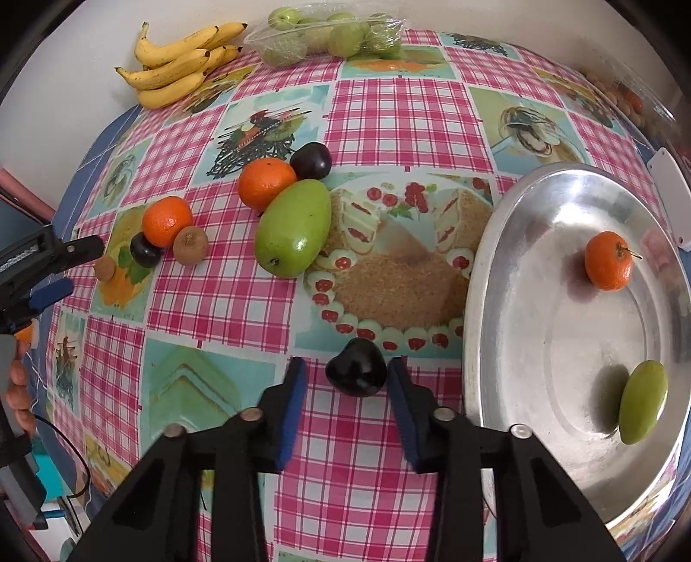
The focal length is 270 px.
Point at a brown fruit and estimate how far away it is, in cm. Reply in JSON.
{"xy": [190, 244], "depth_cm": 14.4}
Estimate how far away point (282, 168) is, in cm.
13.9
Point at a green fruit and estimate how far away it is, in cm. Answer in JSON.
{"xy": [293, 227], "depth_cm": 12.0}
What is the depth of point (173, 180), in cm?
19.5
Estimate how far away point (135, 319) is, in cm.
16.2
